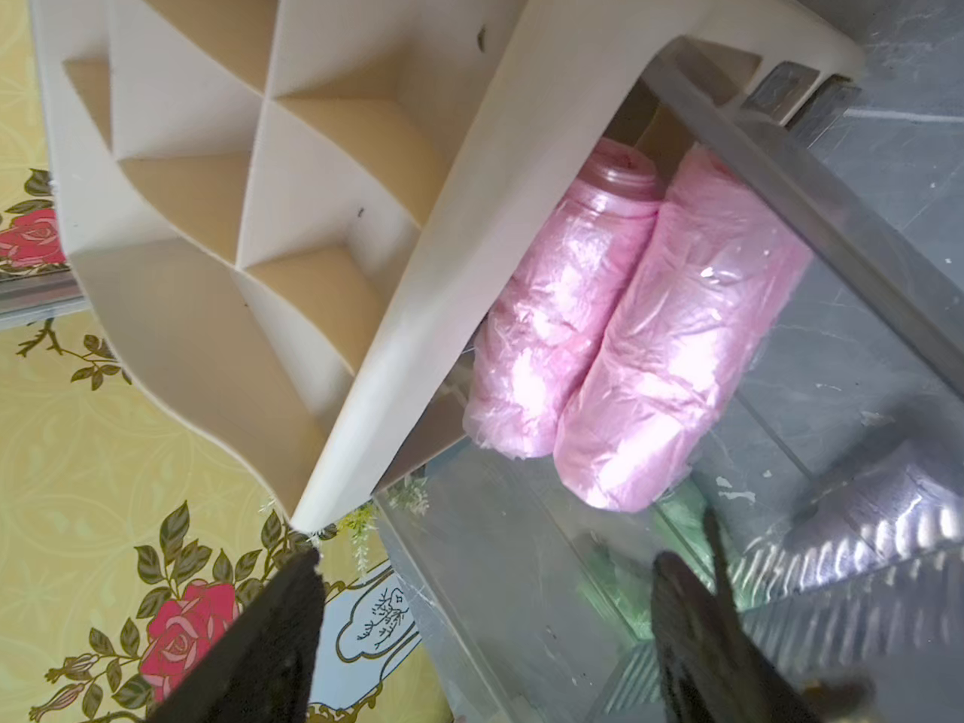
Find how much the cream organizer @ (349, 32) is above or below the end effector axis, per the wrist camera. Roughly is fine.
up by 9 centimeters
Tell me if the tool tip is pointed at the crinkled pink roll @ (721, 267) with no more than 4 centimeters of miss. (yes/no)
no
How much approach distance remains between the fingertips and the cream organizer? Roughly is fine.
about 6 centimeters
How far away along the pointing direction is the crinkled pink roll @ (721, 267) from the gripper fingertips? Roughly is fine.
about 5 centimeters
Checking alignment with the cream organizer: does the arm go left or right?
left
